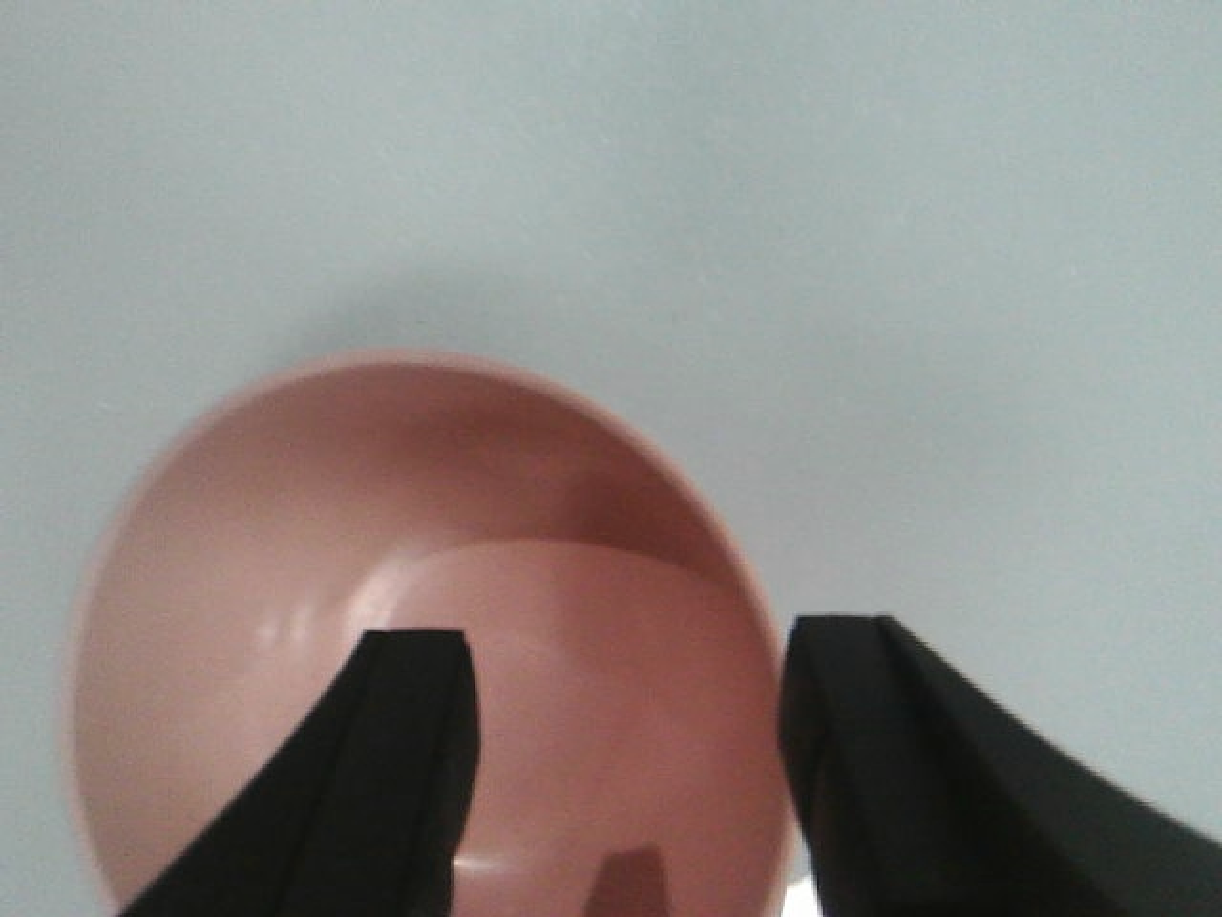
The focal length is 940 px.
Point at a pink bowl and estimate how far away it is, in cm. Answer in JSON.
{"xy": [363, 491], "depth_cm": 19.6}
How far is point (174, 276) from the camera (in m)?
0.230
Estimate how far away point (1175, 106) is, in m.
0.203
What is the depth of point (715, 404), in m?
0.215
